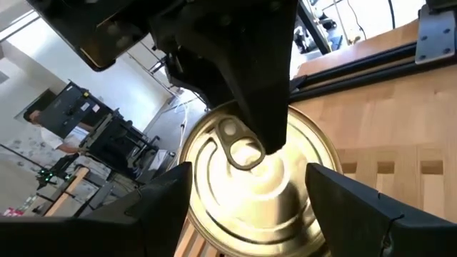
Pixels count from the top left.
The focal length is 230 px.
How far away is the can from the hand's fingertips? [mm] 26
